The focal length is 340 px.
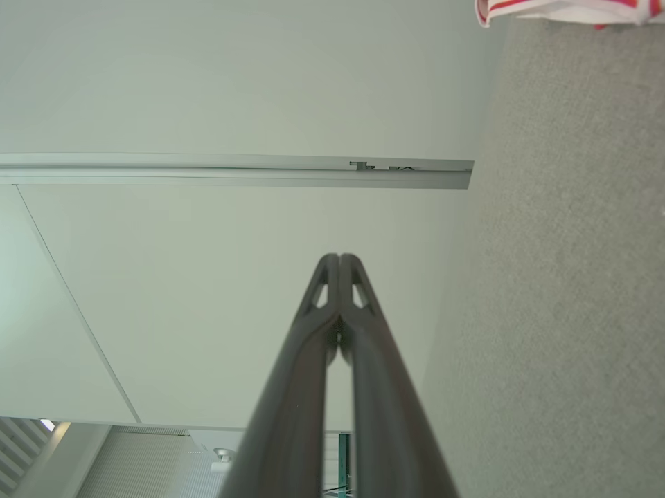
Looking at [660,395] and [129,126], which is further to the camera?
[129,126]

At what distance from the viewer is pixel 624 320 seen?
15.8 centimetres

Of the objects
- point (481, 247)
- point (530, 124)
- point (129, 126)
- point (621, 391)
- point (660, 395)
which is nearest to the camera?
point (660, 395)

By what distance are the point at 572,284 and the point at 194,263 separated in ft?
2.68

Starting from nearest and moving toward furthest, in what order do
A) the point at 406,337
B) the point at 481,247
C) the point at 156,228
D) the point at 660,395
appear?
the point at 660,395 < the point at 481,247 < the point at 156,228 < the point at 406,337

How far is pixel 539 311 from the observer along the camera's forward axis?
0.23 metres

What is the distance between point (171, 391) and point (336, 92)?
1094mm

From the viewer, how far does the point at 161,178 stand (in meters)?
0.73

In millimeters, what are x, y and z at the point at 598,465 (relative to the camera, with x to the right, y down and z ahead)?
(144, 118, 174)

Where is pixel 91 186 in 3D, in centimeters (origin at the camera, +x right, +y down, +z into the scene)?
(-52.4, -13.7, 74.6)

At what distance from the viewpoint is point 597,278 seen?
176 mm

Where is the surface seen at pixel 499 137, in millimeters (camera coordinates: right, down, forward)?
(157, -105, 313)

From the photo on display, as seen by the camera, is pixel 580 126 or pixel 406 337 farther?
pixel 406 337

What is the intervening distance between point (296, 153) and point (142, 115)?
302mm

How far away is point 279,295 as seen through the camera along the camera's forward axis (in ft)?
2.97

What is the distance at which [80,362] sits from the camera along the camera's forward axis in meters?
1.08

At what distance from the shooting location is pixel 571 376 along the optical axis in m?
0.20

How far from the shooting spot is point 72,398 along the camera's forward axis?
47.24 inches

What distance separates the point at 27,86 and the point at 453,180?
85.1cm

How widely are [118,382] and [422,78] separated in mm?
1281

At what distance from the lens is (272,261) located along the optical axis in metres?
0.84

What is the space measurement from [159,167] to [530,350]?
737 mm
